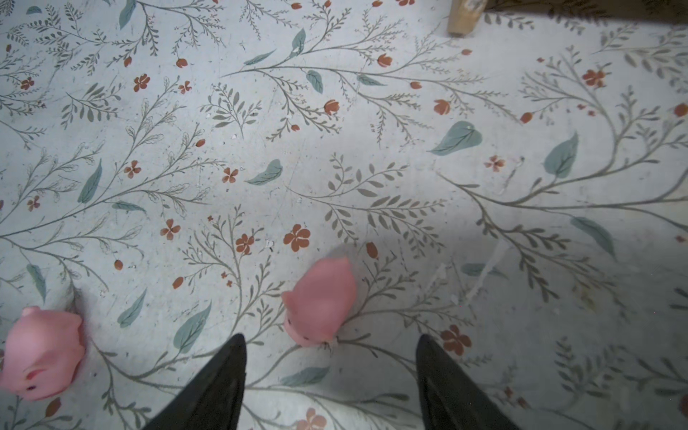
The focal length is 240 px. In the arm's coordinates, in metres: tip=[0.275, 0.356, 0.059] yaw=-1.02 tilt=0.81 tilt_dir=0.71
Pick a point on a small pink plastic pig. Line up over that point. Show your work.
Small pink plastic pig: at (319, 303)
Going straight down, the gripper lands at: (338, 335)
Error right in the image ≈ -0.009 m
Error up in the image ≈ 0.014 m
Image right, in the arm's axes = (cos(yaw), sin(yaw)) = (cos(-1.02), sin(-1.02)) = (0.523, -0.852)
Image up, in the arm's axes = (-sin(yaw), cos(yaw)) = (0.852, 0.523)
Move = error right × image right + error up × image up = -0.009 × (0.523, -0.852) + 0.014 × (0.852, 0.523) = (0.007, 0.015) m
Goal = tip + move = (0.275, 0.356) + (0.007, 0.015) = (0.282, 0.371) m
Length of the move = √(0.007² + 0.015²) = 0.017 m
Lined up to begin with (within 0.02 m)? 0.017 < 0.02, so yes
